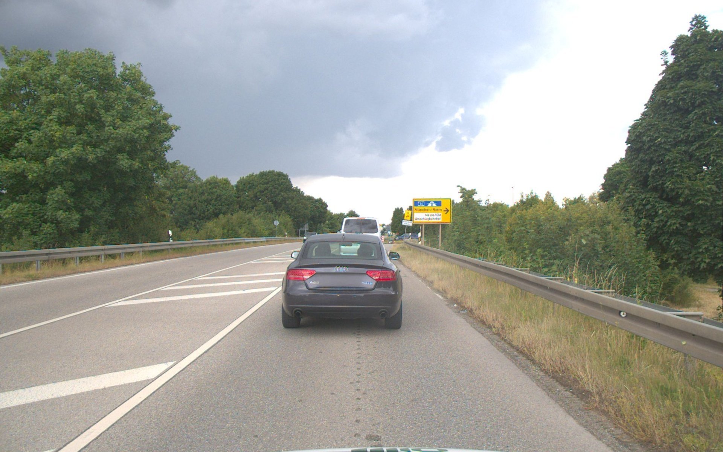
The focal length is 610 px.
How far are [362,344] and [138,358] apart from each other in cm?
277

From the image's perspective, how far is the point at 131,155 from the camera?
28.2 metres

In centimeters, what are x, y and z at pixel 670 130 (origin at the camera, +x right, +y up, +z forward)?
(782, 225, 1568)

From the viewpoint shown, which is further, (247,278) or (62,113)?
(62,113)

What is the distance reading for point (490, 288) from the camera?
13.1 m

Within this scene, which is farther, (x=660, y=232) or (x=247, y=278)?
(x=247, y=278)

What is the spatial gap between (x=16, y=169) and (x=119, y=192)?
5.41m

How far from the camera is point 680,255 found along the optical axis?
51.1 ft

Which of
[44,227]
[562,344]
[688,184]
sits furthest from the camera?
[44,227]

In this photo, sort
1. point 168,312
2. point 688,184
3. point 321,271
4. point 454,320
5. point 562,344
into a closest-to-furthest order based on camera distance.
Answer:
1. point 562,344
2. point 321,271
3. point 454,320
4. point 168,312
5. point 688,184

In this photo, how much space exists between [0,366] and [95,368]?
1.03 meters

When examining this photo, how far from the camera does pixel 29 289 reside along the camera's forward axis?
14324 mm

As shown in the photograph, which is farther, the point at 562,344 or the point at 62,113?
the point at 62,113

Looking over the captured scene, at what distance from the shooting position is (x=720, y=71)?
1525 cm

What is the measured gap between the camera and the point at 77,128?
27211 mm

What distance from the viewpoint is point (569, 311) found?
872 cm

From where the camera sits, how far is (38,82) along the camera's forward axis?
89.0 ft

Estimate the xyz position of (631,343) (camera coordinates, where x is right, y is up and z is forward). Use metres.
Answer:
(2.89, -1.26, 6.66)

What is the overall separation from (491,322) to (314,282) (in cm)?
299

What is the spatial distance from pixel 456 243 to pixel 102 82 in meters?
18.0

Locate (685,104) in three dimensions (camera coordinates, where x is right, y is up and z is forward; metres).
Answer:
(8.13, 2.86, 15.53)

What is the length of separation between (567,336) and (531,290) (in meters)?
2.83

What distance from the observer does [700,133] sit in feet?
49.5
